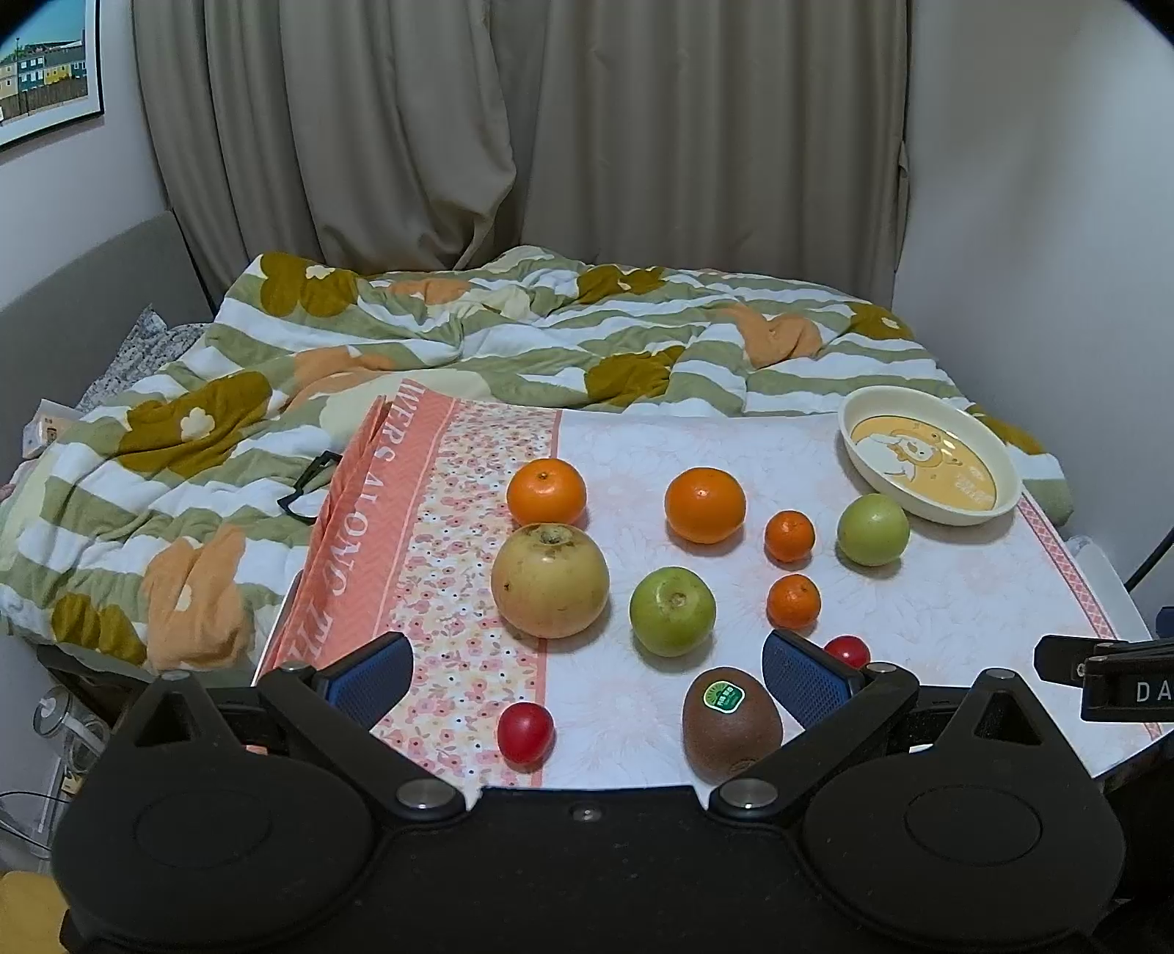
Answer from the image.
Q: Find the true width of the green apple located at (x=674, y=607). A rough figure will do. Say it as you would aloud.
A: Five centimetres
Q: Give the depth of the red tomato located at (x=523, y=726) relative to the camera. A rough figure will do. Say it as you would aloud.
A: Twenty-seven centimetres
